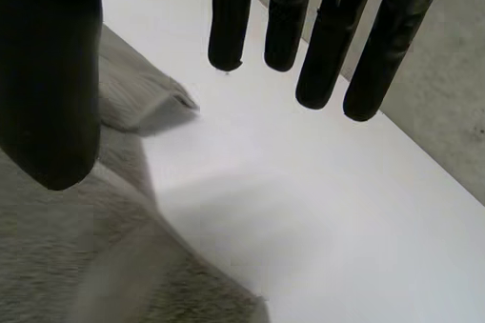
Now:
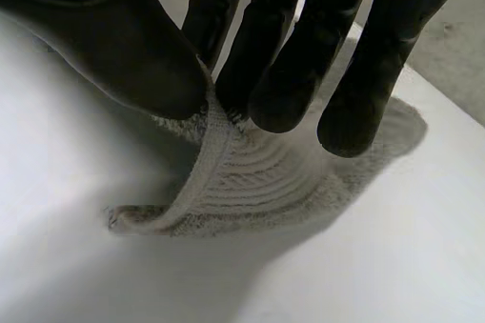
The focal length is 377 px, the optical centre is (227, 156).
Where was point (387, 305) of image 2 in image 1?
out of view
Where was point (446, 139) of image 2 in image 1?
[477, 259]
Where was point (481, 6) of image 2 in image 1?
out of view
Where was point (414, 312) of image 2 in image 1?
out of view
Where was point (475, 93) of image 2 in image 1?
out of view
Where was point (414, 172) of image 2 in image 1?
[441, 310]
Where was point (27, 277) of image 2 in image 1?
out of view
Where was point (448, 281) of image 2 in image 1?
out of view
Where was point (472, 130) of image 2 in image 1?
out of view
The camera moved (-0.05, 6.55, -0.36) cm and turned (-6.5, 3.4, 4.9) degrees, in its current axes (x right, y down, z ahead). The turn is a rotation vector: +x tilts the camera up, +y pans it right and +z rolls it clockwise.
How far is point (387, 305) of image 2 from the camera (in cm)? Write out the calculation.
In image 1: out of view, so can't triangulate
Depth by eye ~ 22.2 cm
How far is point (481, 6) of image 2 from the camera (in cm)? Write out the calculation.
In image 1: out of view, so can't triangulate
Depth by eye ~ 53.3 cm
